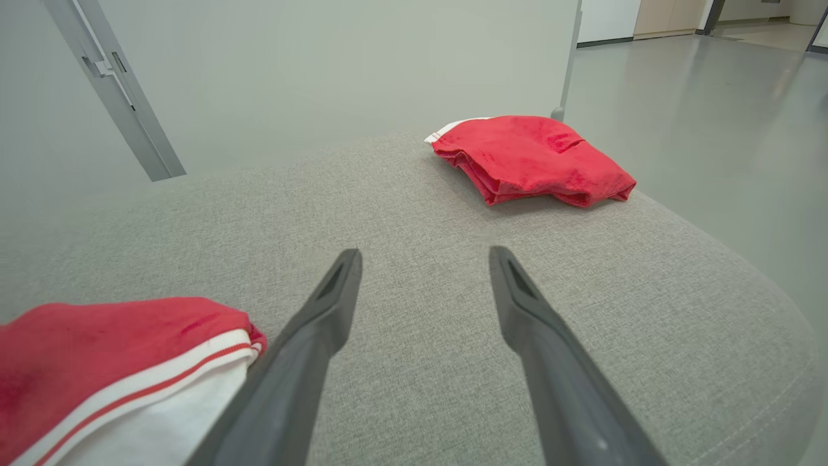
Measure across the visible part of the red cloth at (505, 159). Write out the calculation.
Actual size ≈ 16.1 cm
Edge pixels: (444, 158), (615, 163)
Size in pixels = √((615 - 444)² + (163 - 158)²) = 171 px
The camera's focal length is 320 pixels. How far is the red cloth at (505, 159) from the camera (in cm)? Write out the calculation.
Depth = focal length × actual size / size in pixels = 320 × 16.1 / 171 = 30.1 cm
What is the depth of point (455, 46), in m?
0.73
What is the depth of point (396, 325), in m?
0.20
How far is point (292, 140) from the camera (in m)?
0.73
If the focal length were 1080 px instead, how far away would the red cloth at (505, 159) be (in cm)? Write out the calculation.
Depth = focal length × actual size / size in pixels = 1080 × 16.1 / 171 = 101.7 cm
